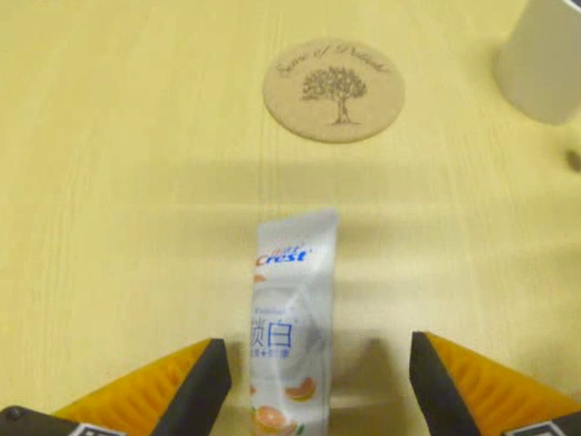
- Pick the nearer of the cup and the round coaster.
- The cup
- The round coaster width? In inches, please.
- Approx. 3.6 inches
